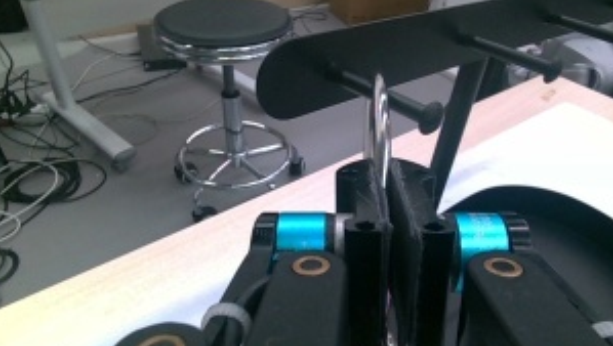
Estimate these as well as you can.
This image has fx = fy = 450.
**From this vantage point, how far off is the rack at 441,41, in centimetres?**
The depth is 16.6 cm.

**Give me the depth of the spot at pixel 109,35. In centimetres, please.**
Roughly 220.0 cm from the viewpoint.

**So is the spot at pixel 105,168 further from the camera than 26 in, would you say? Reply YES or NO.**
YES

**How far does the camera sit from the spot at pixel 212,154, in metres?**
1.445 m from the camera.

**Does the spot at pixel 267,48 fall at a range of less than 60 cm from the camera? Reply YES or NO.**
NO

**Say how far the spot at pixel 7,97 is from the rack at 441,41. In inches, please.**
71.7 in

